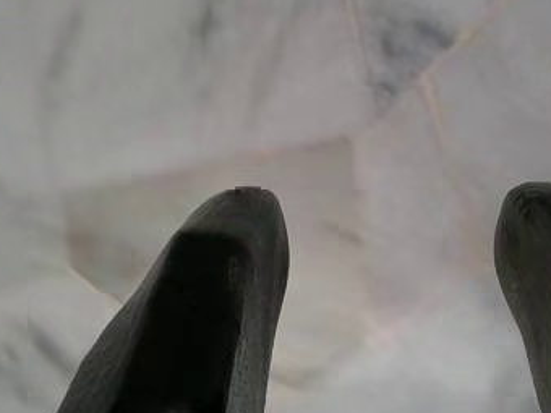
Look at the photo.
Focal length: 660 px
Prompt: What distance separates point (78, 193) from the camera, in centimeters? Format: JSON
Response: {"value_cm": 81.2}

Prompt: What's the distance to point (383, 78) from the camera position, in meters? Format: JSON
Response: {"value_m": 0.669}

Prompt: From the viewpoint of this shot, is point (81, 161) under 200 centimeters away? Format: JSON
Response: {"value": true}

